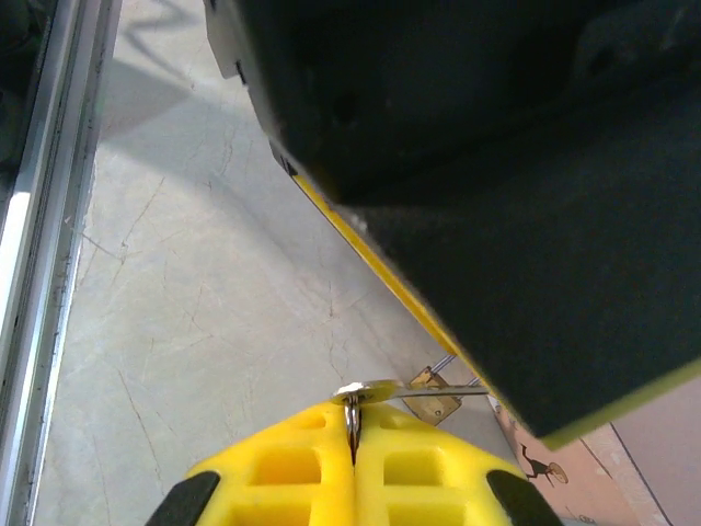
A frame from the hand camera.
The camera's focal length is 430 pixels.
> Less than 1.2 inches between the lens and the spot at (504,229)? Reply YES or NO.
NO.
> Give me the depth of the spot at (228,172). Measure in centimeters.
Around 29.7 centimeters.
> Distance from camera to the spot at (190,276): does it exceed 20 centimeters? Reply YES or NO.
YES.
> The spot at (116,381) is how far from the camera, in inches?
Around 8.9 inches.
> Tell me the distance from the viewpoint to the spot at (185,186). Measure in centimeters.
Around 28.2 centimeters.
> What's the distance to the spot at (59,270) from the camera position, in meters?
Around 0.239 meters.
